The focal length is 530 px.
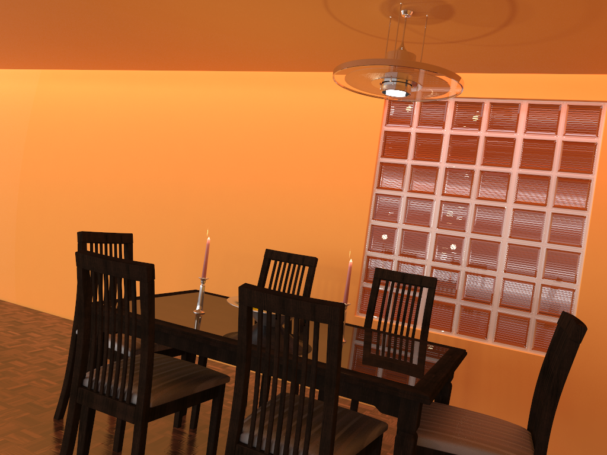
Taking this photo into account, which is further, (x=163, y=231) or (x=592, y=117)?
(x=163, y=231)

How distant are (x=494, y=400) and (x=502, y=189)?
1056 millimetres

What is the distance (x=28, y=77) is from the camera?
4.14m

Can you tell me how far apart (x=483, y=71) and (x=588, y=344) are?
1356mm

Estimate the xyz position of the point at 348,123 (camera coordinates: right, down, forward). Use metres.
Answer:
(0.26, -0.59, 3.00)

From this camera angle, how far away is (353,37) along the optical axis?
2.07 meters

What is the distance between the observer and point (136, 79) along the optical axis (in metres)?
3.68

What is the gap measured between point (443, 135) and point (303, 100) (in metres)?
0.86

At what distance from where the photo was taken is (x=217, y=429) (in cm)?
184

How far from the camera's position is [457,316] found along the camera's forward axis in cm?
273

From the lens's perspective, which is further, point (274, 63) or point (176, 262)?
point (176, 262)

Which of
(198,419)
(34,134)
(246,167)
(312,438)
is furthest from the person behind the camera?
(34,134)

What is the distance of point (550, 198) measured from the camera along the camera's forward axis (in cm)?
257

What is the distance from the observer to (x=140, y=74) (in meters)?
3.66

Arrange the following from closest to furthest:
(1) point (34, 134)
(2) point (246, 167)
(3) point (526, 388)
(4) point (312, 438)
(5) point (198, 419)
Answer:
(4) point (312, 438) < (5) point (198, 419) < (3) point (526, 388) < (2) point (246, 167) < (1) point (34, 134)

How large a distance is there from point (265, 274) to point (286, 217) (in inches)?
24.0

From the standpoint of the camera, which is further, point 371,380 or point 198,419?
point 198,419

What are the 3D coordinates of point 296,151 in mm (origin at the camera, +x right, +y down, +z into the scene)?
(-44, -451, 3137)

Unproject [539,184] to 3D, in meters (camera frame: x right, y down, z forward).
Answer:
(1.16, -0.21, 2.59)

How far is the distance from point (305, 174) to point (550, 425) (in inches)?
78.1

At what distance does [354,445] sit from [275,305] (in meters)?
0.46

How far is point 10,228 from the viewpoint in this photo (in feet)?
13.7

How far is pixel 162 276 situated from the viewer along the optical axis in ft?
11.6
